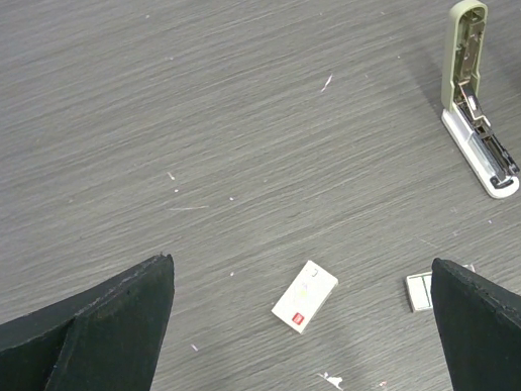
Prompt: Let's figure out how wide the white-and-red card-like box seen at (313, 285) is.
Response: 3.0 cm

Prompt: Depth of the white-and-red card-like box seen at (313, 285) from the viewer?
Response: 36.8 cm

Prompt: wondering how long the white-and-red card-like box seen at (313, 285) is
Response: 5.3 cm

